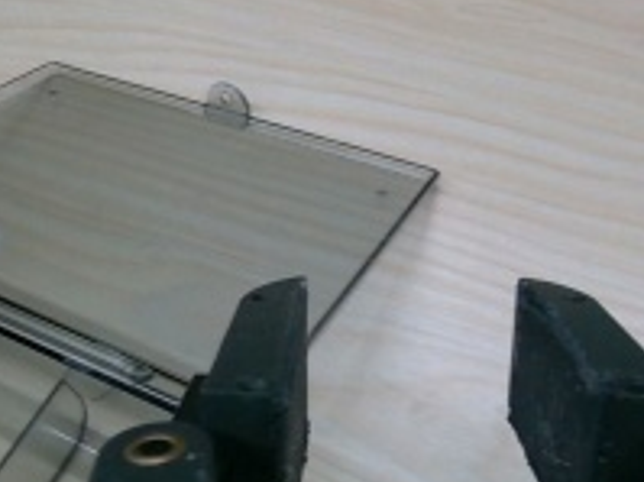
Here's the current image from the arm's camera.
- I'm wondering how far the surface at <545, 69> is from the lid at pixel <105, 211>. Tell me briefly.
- ~179 mm
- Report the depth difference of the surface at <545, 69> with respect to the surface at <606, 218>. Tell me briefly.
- Looks like 46 mm.
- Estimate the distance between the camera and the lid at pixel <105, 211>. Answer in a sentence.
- It's roughly 267 mm from the lens.
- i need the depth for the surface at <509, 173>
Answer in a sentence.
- It's about 251 mm away.
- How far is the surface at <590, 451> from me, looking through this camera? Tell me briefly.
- 73 mm from the camera.
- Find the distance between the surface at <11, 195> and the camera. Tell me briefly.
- 278 mm, roughly.
